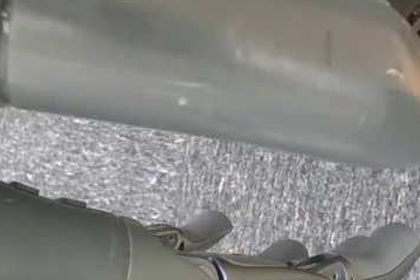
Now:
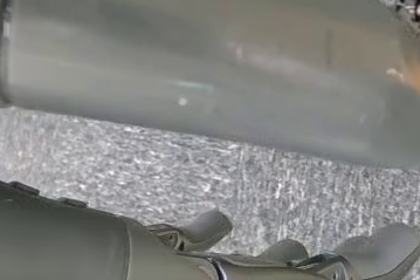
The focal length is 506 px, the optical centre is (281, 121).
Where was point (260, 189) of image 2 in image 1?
[204, 182]
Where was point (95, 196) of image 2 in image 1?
[42, 186]
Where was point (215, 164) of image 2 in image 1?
[162, 157]
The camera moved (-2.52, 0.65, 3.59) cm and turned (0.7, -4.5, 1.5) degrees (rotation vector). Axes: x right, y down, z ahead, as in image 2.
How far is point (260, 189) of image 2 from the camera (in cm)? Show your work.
Match in image 1: (204, 182)
Lens distortion: small
Without the rotation = (204, 182) rotated by (-0.7, 4.5, -1.5) degrees = (246, 189)
Disparity in x = 246 - 260 = -14 px
Pixels from centre = 246 - 281 = -35 px
Depth = (focal length * move right - pixels from centre * move ahead) / disparity = (506 * (-2.52) - (-35) * 3.59) / (-14) = (-1275.12 - (-125.65)) / (-14) = -1149.47 / (-14) = 82.1 cm
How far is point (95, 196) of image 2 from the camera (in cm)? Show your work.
Match in image 1: (42, 186)
Lens distortion: small
Without the rotation = (42, 186) rotated by (-0.7, 4.5, -1.5) degrees = (90, 196)
Disparity in x = 90 - 95 = -5 px, too small to triangulate
Depth by eye: about 105.3 cm
